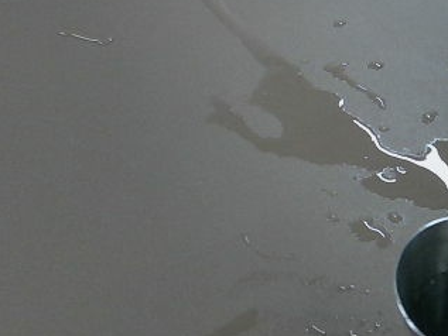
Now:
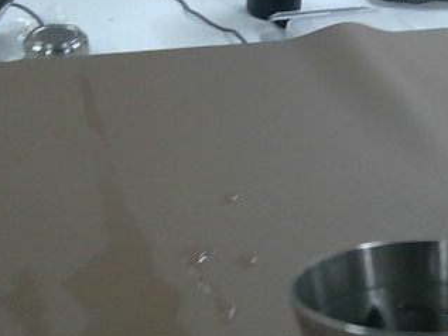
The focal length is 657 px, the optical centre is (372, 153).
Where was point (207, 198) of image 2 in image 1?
[323, 25]
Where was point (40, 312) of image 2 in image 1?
[243, 123]
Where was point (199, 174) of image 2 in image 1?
[307, 8]
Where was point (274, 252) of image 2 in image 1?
[394, 55]
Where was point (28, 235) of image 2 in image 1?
[201, 73]
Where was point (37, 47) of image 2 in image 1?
out of view
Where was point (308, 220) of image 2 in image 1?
[410, 29]
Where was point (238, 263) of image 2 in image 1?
[370, 68]
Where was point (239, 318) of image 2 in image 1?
[390, 104]
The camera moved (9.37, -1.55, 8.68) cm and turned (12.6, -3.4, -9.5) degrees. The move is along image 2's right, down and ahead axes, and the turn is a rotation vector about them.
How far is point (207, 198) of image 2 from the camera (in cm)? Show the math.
Match in image 1: (323, 25)
Lens distortion: small
With the camera's turn undone = (323, 25) rotated by (-12.6, 3.4, 9.5) degrees = (372, 168)
Shift in x = 372 - 207 = 165 px
Pixels from centre = 372 - 372 = 0 px
Depth = (focal length * move right - pixels from centre * move ahead) / shift = (657 * 9.37 - 0 * 8.68) / 165 = (6156.09 - 0) / 165 = 6156.09 / 165 = 37.3 cm
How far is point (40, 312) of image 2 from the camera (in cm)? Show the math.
Match in image 1: (243, 123)
Lens distortion: small
With the camera's turn undone = (243, 123) rotated by (-12.6, 3.4, 9.5) degrees = (277, 250)
Shift in x = 277 - 40 = 237 px
Pixels from centre = 277 - 372 = -95 px
Depth = (focal length * move right - pixels from centre * move ahead) / shift = (657 * 9.37 - (-95) * 8.68) / 237 = (6156.09 - (-824.6)) / 237 = 6980.69 / 237 = 29.5 cm
